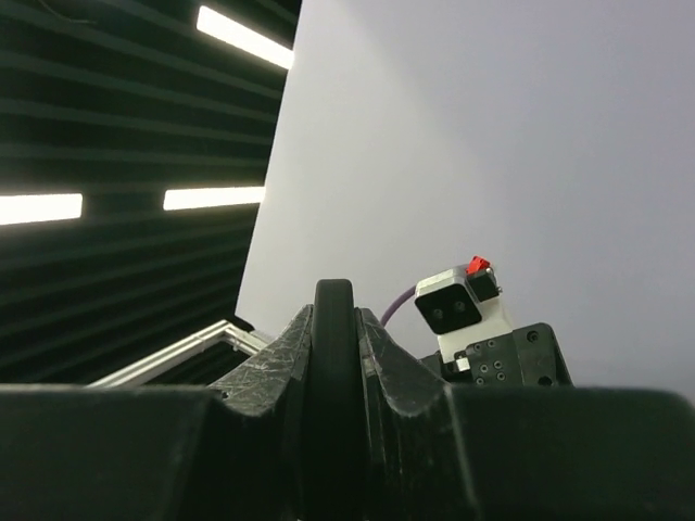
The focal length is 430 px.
Prompt: Give me the depth of pixel 481,155. No need to be exact.
Response: Estimated at 73 centimeters.

Prompt: I want to know how far pixel 232,339 is from pixel 498,308. No need to be exact.
Response: My estimate is 78 centimeters.

Prompt: Tell me the distance from the camera to pixel 390,103. No need to be exact.
Response: The depth is 78 centimeters.

Prompt: distance pixel 297,301 and pixel 390,103
No need to be exact.
Response: Around 45 centimeters, point to point.

Prompt: Pixel 481,155 from pixel 241,215, distance? No need to be exact.
Response: Close to 260 centimeters.

Prompt: What's the depth to pixel 498,308? No need to be exact.
Response: The depth is 31 centimeters.

